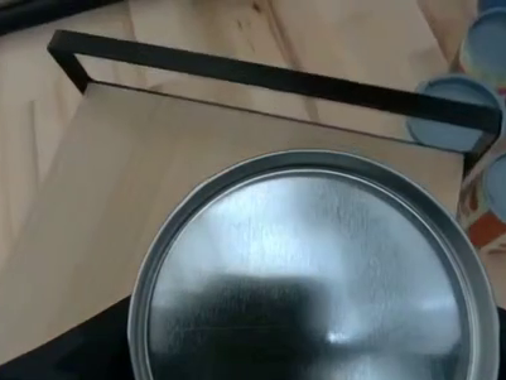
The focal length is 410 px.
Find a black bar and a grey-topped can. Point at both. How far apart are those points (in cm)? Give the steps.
Black bar: pixel (404, 102), depth ≈ 16.3 cm
Grey-topped can: pixel (454, 87), depth ≈ 28.1 cm
Gap across the image ≈ 8.8 cm
Depth gap = 28.1 - 16.3 = 11.8 cm
Straight-line distance = sqrt(gap across the image^2 + depth gap^2) = sqrt(8.8^2 + 11.8^2) = 14.7 cm
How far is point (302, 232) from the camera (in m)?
0.081
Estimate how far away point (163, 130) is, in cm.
20.5
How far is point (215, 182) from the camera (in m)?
0.081
